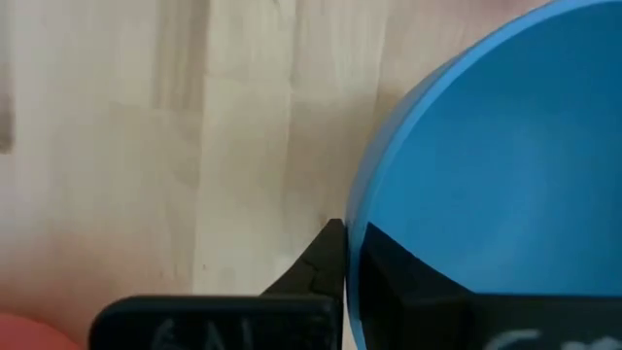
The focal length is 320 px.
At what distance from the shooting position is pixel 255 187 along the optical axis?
178 millimetres

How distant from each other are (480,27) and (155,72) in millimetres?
179

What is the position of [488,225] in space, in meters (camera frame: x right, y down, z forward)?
(0.077, 0.021, 0.138)

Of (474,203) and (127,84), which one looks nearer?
(474,203)

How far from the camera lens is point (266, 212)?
0.594 feet

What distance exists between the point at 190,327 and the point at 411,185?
4.00 inches

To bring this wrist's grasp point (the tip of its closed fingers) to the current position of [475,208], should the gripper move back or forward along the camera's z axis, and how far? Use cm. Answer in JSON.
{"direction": "forward", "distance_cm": 2.6}

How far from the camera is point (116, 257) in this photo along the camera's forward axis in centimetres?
17.5

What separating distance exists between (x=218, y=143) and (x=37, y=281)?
12.5cm

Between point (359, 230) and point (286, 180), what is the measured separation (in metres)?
0.102

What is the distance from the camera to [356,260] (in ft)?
0.276

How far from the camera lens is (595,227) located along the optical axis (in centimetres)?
13.4

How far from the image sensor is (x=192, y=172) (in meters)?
0.172

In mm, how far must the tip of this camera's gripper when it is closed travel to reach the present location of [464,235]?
62

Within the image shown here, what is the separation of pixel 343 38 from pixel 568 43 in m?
0.100

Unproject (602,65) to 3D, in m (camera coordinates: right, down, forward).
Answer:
(0.099, -0.038, 0.107)

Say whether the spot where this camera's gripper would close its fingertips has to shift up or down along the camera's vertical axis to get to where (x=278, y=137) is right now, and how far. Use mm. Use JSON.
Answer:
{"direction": "up", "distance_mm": 40}

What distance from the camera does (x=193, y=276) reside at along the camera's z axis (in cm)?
18.2

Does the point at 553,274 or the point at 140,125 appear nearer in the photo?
the point at 553,274

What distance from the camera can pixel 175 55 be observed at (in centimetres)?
16.1

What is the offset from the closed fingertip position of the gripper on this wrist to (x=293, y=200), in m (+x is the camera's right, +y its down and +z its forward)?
(-0.022, -0.005, 0.073)

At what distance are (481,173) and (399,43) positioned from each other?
3.43 inches

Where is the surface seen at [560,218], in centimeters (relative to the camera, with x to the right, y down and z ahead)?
(10.8, 1.8, 13.6)

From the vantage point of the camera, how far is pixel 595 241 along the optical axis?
0.134 meters

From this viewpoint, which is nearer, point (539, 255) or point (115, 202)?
point (539, 255)
